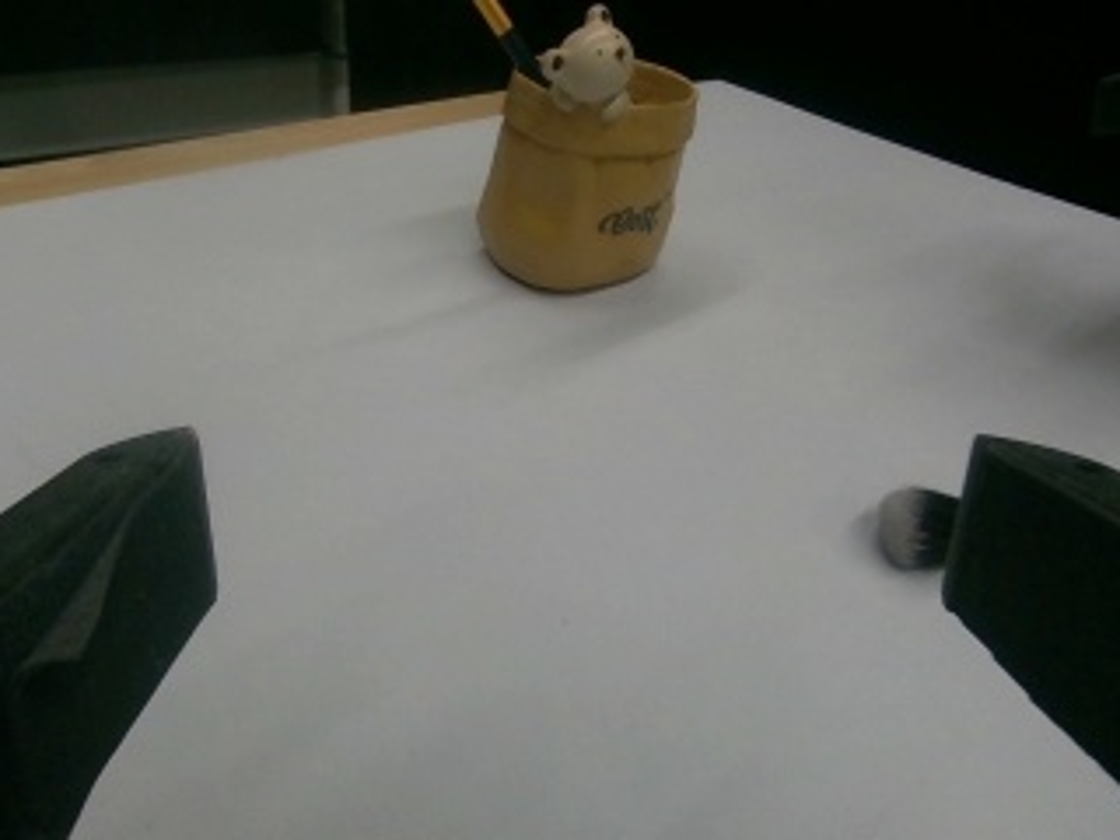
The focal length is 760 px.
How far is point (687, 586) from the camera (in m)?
0.206
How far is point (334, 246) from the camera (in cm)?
33.6
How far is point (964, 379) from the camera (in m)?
0.301
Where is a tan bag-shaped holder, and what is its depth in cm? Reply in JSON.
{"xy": [575, 215], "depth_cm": 29.6}
